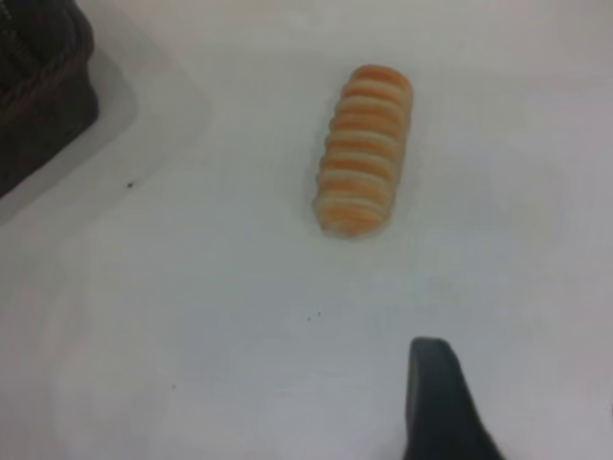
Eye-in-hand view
<question>Could you tell me how far apart the spot at (76,89) and the spot at (337,191) really are, in metres? Number only.</question>
<answer>0.228</answer>
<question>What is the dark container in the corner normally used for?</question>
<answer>Holding or storing things</answer>
<question>In three-dimensional space, how far apart are the basket at (38,86) and the spot at (306,220), in metres? Number only.</question>
<answer>0.224</answer>
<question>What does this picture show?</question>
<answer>A light-coloured surface with a ridged golden-brown piece of bread on it, part of a dark container in one corner, and a dark gripper finger at the edge.</answer>
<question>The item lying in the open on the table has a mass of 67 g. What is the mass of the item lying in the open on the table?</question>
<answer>67 g</answer>
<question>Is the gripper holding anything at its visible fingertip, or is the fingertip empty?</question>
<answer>Empty</answer>
